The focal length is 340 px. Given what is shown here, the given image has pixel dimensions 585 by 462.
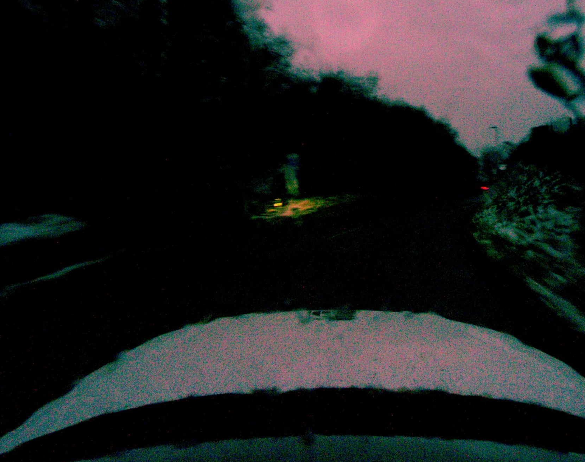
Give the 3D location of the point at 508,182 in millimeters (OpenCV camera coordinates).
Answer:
(12004, -2675, 17777)

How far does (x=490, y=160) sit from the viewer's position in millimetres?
35197

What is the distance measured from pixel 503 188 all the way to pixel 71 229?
18523 millimetres

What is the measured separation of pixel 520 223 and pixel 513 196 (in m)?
5.51

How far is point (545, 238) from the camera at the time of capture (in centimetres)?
617

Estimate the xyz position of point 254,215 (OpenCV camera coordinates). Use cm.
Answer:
(-173, -81, 1591)

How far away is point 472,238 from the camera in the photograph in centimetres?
769

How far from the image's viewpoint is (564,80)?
508cm

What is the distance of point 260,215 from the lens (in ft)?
52.6

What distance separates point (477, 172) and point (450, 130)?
8.87 metres

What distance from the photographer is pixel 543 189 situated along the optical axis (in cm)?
990

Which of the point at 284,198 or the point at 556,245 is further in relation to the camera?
the point at 284,198

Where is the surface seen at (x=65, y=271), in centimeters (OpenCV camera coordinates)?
(-394, 64, 650)

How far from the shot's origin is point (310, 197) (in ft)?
57.6

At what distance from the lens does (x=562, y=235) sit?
19.7 feet

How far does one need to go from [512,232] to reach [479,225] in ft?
5.63

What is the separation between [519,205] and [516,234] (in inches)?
177

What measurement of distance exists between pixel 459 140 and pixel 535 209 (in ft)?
142

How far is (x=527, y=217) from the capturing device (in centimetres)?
844
